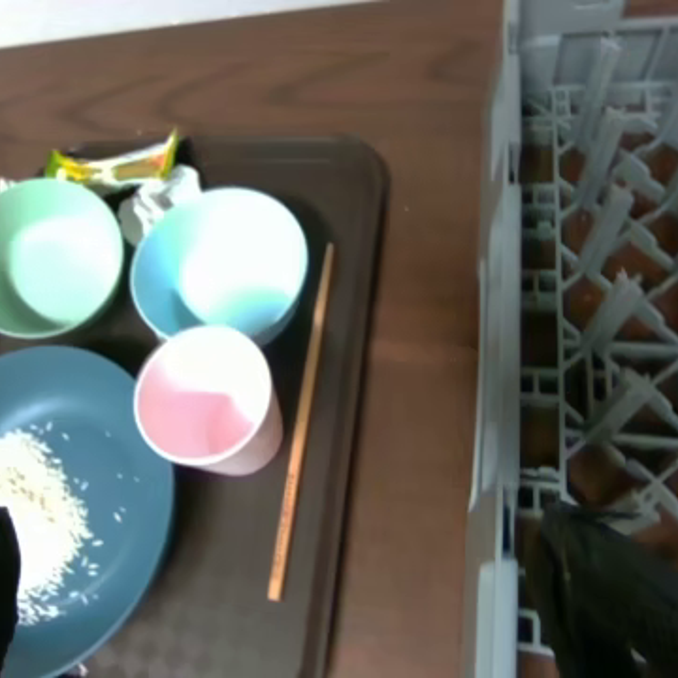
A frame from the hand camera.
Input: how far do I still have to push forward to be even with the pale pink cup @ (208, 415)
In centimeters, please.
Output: about 27.0cm
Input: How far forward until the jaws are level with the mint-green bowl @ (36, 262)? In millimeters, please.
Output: about 382mm
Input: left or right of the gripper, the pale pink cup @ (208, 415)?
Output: left
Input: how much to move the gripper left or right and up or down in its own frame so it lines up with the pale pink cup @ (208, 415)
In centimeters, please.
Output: left: 3.8cm and down: 14.1cm
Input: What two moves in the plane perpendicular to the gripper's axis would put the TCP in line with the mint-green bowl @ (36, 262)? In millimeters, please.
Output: left: 179mm and down: 73mm
